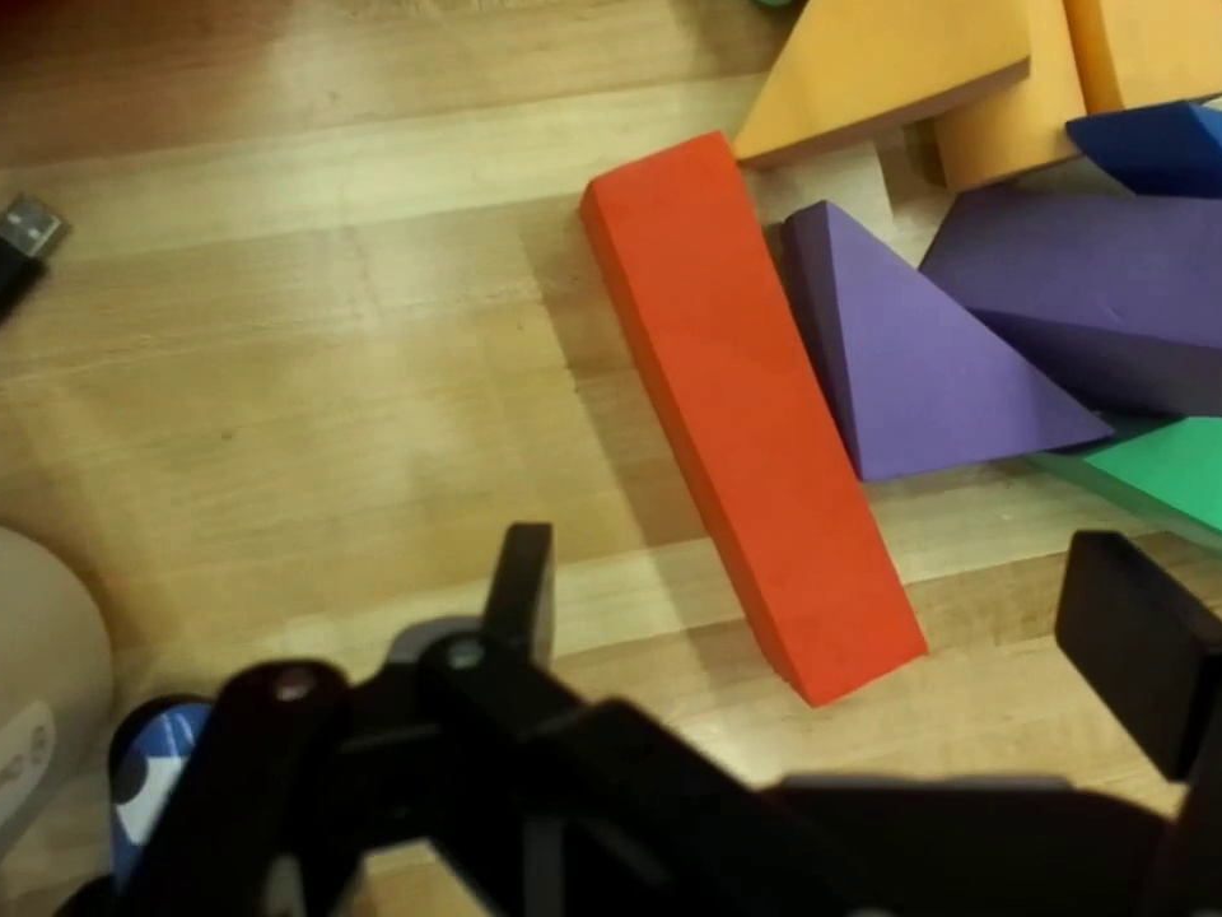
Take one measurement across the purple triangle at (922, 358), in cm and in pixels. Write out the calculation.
True size: about 4.9 cm
Endpoints: (847, 451), (964, 308)
Size in pixels = sqrt((964 - 847)^2 + (451 - 308)^2) = 185 px
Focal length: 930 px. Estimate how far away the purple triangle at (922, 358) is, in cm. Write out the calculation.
Distance from the camera = focal length * true size / size in pixels = 930 * 4.9 / 185 = 24.6 cm
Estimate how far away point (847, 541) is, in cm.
24.5
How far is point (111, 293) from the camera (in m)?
0.250
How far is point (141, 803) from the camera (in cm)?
22.8
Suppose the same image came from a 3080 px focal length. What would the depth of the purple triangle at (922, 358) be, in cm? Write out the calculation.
Distance from the camera = focal length * true size / size in pixels = 3080 * 4.9 / 185 = 81.6 cm
